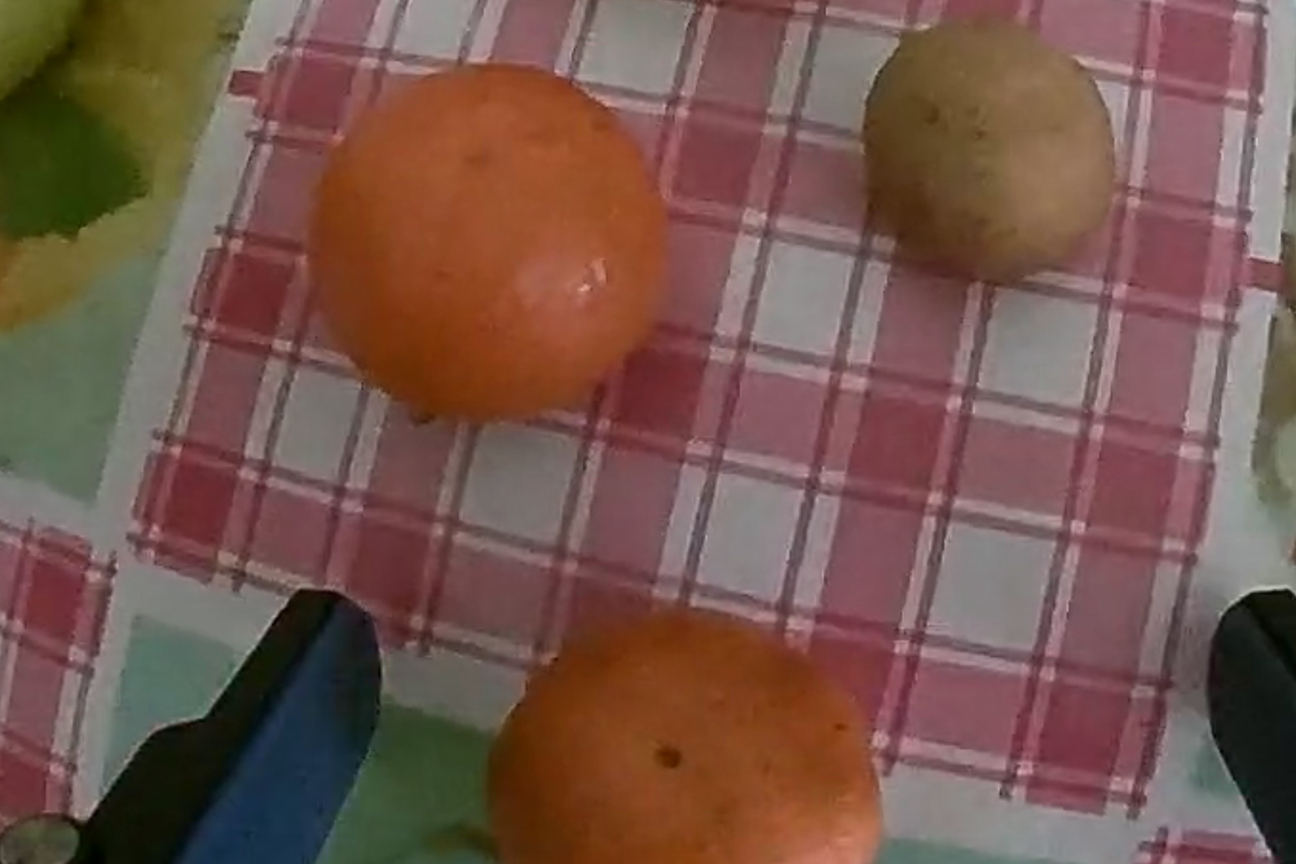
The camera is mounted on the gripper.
Q1. Seen from the camera, does reaching the orange at 683,799 from its left put the hand between the small brown fruit at 987,153 and the orange at 683,799?
A1. No.

Q2. Treating the picture as a map oriented with south at the top, which is further south: the small brown fruit at 987,153 or the orange at 683,799?
A2. The small brown fruit.

Q3. Facing the lens head-on, would the small brown fruit at 987,153 be off to your left or right?
A3. Left.

